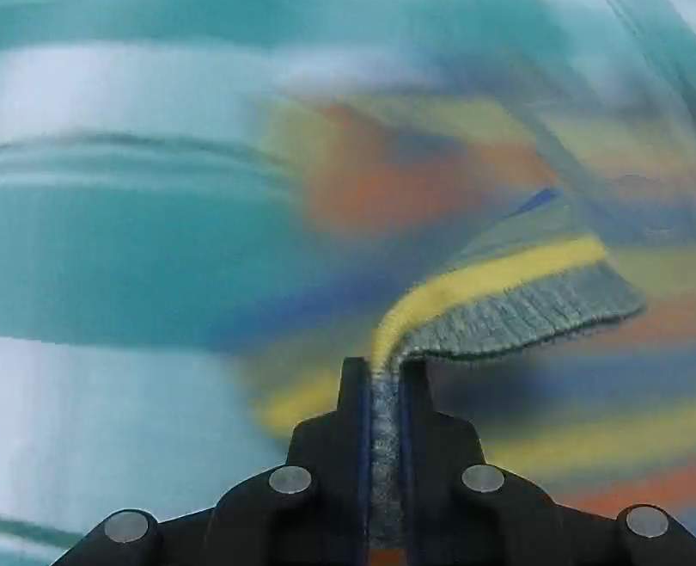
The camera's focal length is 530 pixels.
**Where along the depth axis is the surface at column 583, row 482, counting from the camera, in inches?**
6.5 in

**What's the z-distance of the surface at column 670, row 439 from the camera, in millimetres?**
173 mm

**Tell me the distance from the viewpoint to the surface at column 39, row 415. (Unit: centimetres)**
15.7 cm

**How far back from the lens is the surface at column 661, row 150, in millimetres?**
250 mm

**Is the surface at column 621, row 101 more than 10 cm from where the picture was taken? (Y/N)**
Y

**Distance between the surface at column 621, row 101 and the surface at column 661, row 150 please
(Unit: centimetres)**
3.8 cm

